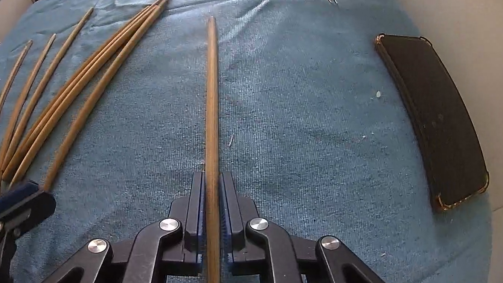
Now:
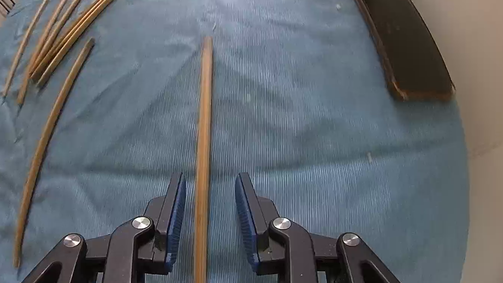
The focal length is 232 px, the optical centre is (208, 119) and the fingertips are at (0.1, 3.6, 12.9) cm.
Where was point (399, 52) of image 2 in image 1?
[443, 152]
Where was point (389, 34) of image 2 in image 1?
[433, 128]
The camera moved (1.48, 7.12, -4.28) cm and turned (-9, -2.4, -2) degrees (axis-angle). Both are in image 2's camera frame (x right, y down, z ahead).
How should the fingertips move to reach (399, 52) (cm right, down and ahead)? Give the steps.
In image 1: (443, 152)
Lens distortion: too large to triangulate
Estimated depth: about 13.8 cm
Right of the camera: about 15.9 cm
Down from the camera: about -5.5 cm
From the fingertips = (right, down, depth) - fingertips = (15.9, -5.5, 13.8) - (0.1, 3.6, 12.9) = (15.8, -9.1, 0.9) cm
Between the fingers? no
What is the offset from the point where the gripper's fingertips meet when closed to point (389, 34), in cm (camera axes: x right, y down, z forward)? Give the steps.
In image 1: (433, 128)
Lens distortion: too large to triangulate
Estimated depth: about 14.6 cm
Right of the camera: about 15.7 cm
Down from the camera: about -7.4 cm
From the fingertips = (right, down, depth) - fingertips = (15.7, -7.4, 14.6) - (0.1, 3.6, 12.9) = (15.6, -11.0, 1.7) cm
Between the fingers? no
